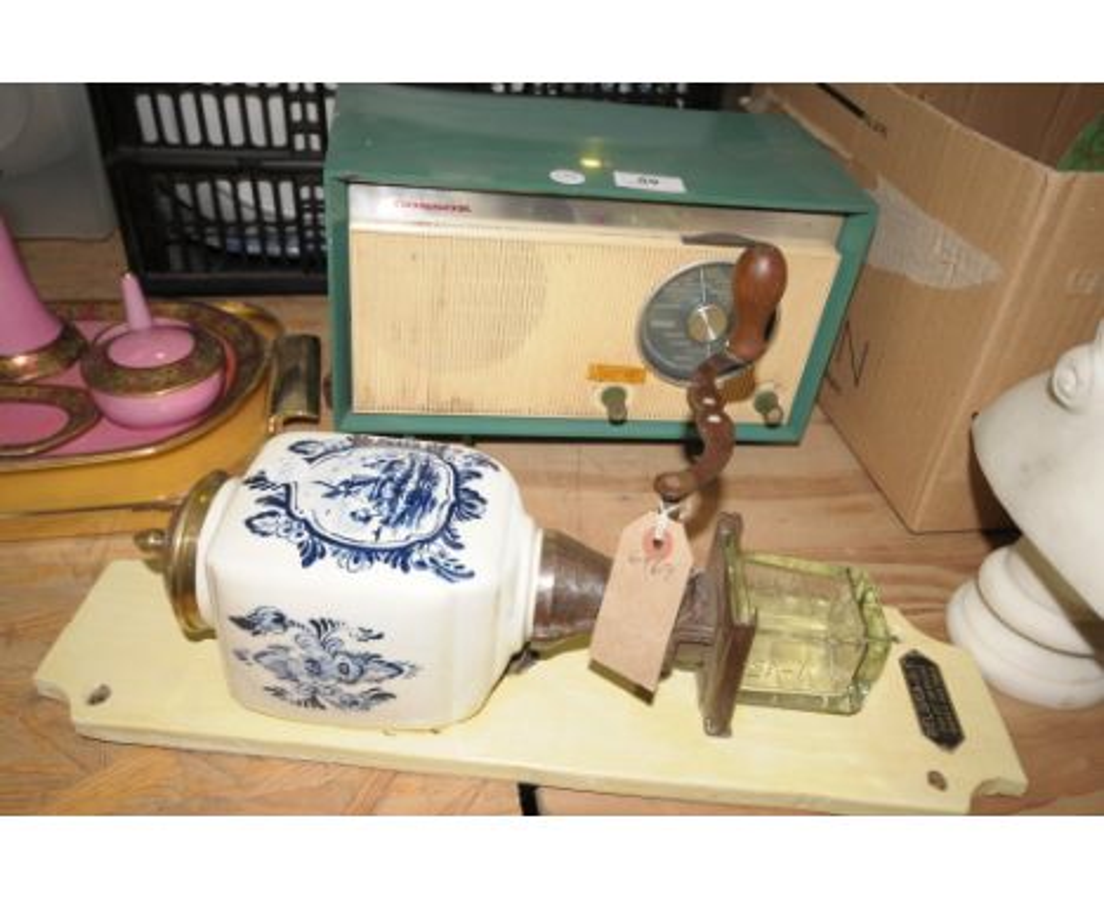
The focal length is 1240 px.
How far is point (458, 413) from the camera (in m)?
0.728
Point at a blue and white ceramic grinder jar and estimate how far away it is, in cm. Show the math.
Location: (390, 583)
Edges: (140, 541), (720, 626)
Span in the image = √((720 - 140)² + (626 - 541)²) = 586 px
Actual span ≈ 25.9 cm
Depth = focal length × actual span / span in the image = 1240 × 25.9 / 586 = 54.8 cm
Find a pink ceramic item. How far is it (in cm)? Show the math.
Location: (152, 369)
Edges: (93, 347), (220, 390)
Span in the image = √((220 - 93)² + (390 - 347)²) = 134 px
Actual span ≈ 7.5 cm
Depth = focal length × actual span / span in the image = 1240 × 7.5 / 134 = 69.4 cm
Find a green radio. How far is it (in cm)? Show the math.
Location: (576, 265)
Edges: (331, 260), (859, 265)
Span in the image = √((859 - 331)² + (265 - 260)²) = 528 px
Actual span ≈ 29.5 cm
Depth = focal length × actual span / span in the image = 1240 × 29.5 / 528 = 69.3 cm
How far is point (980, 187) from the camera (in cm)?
65.1
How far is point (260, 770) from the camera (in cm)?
59.3
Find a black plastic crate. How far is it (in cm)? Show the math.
Location: (255, 178)
Edges: (119, 201), (718, 88)
Span in the image = √((718 - 119)² + (201 - 88)²) = 610 px
Actual span ≈ 40.1 cm
Depth = focal length × actual span / span in the image = 1240 × 40.1 / 610 = 81.5 cm
